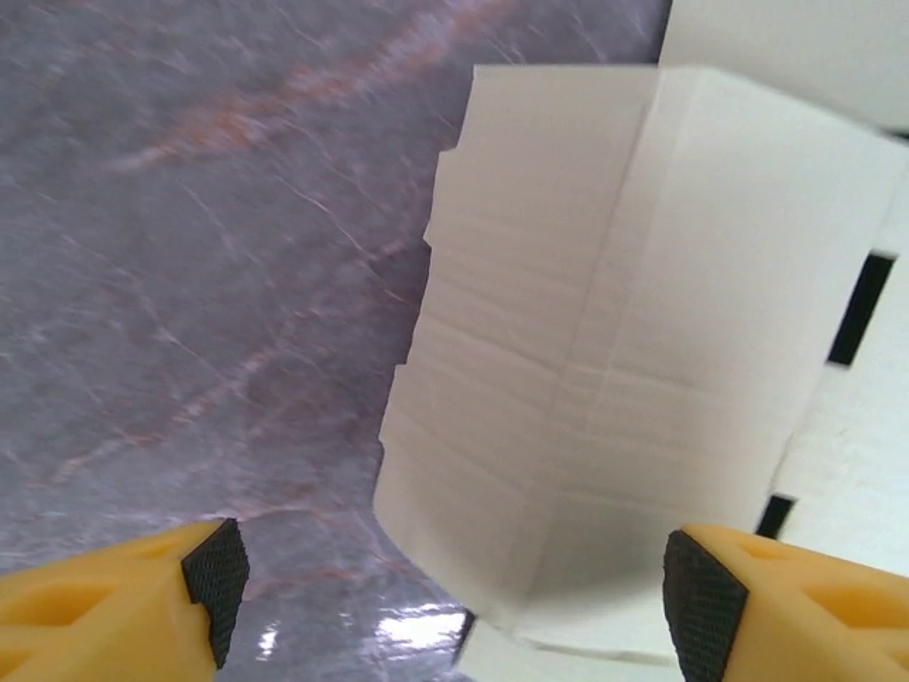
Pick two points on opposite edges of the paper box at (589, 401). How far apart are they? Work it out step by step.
Actual size: about 10.1 cm
Edge pixels: (500, 631), (717, 71)
Size in the image = sqrt((717 - 500)^2 + (631 - 71)^2) = 601 px
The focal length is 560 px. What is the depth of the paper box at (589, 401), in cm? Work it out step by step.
Depth = focal length * actual size / size in the image = 560 * 10.1 / 601 = 9.4 cm
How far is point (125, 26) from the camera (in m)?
0.113
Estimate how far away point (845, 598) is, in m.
0.070
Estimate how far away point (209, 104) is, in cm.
11.5
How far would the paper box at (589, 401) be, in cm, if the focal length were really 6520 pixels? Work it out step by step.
Depth = focal length * actual size / size in the image = 6520 * 10.1 / 601 = 109.6 cm
